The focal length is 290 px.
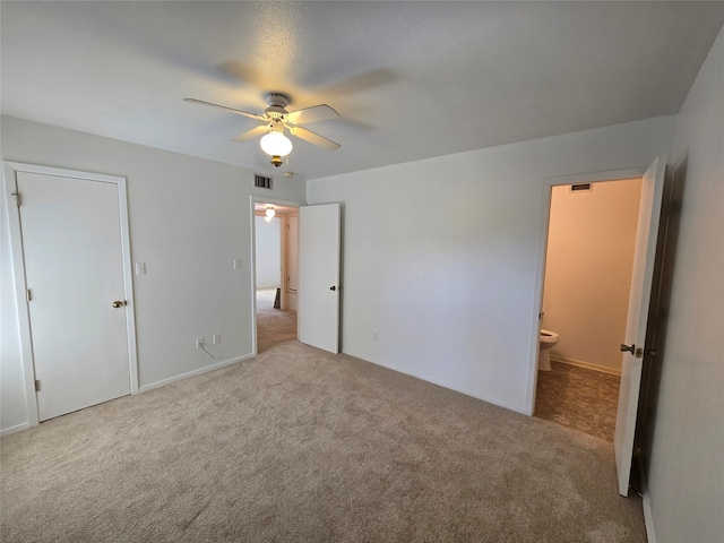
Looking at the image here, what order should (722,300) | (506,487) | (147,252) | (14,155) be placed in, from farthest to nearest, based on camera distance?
(147,252), (14,155), (506,487), (722,300)

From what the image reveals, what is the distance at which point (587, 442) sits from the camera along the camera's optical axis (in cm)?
227

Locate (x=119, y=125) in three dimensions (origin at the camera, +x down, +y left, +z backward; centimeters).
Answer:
(-118, 196, -235)

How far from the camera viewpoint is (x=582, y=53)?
1.36 m

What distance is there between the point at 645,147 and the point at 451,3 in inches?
76.1

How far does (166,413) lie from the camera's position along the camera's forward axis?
102 inches

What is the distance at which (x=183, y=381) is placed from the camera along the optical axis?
10.3 feet

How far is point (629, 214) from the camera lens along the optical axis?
134 inches

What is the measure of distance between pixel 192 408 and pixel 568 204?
190 inches

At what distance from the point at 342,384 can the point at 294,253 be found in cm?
368

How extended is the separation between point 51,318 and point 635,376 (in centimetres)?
429

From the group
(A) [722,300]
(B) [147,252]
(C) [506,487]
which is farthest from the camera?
(B) [147,252]

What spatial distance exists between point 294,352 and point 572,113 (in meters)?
3.83

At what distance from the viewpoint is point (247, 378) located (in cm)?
326

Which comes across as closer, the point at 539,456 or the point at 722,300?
the point at 722,300

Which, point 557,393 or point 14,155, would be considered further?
point 557,393

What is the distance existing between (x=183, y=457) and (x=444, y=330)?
248cm

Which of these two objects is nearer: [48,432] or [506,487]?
[506,487]

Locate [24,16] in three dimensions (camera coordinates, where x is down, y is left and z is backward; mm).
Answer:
(-1052, 1393, -1202)

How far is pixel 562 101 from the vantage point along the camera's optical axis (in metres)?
1.81

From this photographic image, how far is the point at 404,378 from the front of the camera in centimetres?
335

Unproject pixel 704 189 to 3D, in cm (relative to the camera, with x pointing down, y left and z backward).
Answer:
(-37, -154, -131)

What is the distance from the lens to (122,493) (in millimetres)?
1760
